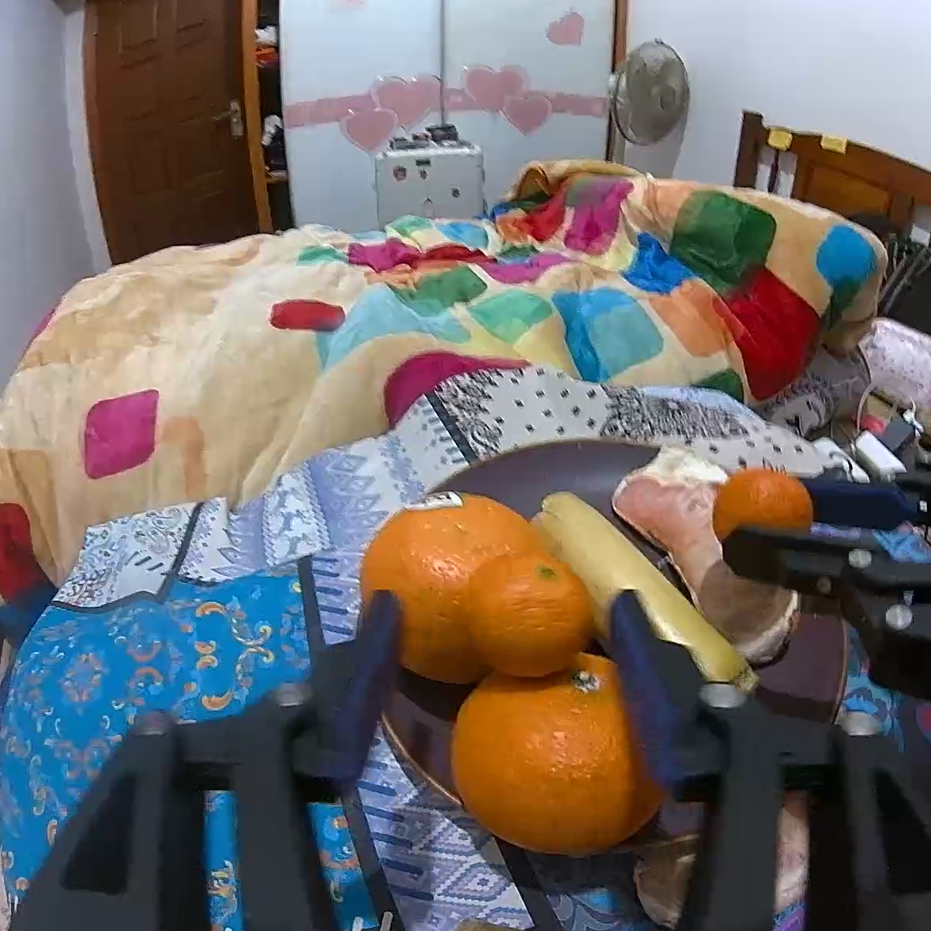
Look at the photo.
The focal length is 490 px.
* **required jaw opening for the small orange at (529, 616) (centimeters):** 3.1
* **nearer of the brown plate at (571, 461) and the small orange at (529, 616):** small orange
